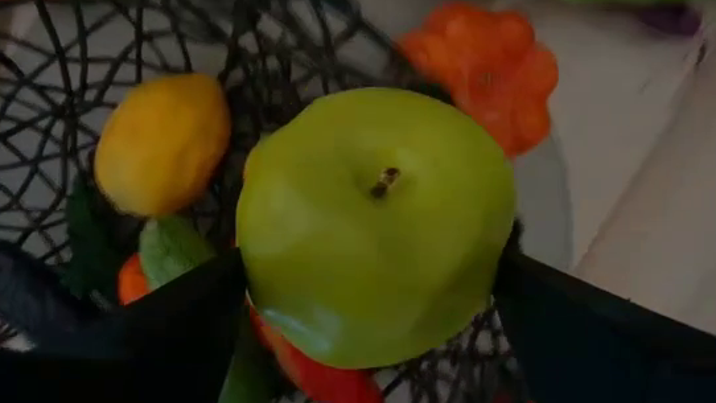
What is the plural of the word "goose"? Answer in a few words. The plural is "geese".
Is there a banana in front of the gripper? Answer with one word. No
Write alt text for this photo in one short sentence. A green apple between dark gripper fingers, above a black woven basket with colourful fruit and vegetables.
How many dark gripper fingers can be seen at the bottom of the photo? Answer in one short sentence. Two dark gripper fingers can be seen.
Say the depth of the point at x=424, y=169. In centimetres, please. 10
